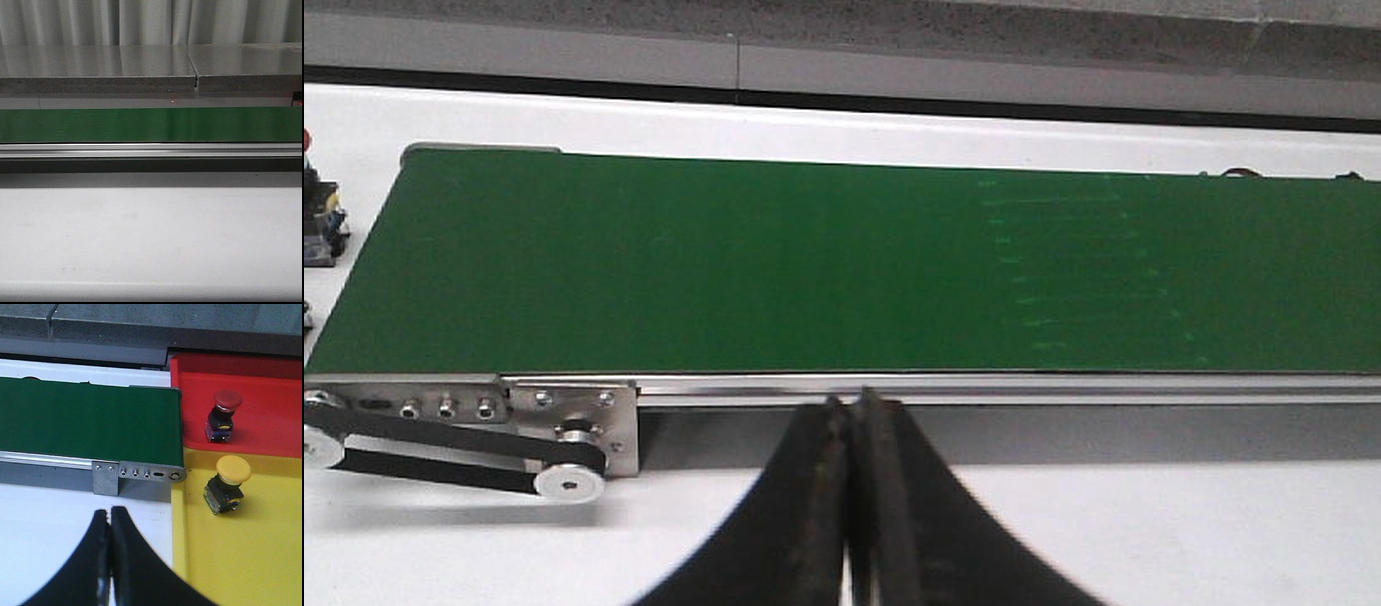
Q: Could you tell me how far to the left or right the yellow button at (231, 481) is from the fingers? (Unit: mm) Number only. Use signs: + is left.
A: -133
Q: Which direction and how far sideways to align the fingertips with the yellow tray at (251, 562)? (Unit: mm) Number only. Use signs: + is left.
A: -159
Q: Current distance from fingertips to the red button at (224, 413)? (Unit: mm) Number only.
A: 371
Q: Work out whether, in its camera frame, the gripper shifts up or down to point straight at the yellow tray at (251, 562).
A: down
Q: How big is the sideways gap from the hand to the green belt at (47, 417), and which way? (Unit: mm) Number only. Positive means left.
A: 87
